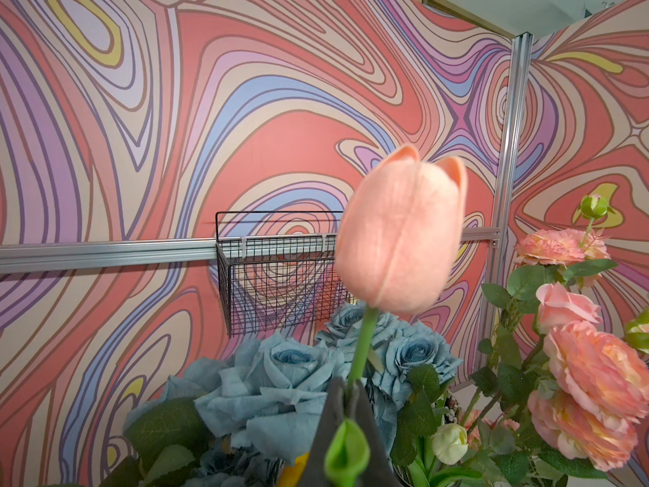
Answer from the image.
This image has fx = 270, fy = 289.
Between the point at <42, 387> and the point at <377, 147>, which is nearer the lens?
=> point at <42, 387>
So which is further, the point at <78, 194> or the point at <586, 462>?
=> point at <78, 194>
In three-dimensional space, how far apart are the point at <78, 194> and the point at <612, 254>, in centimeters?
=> 100.5
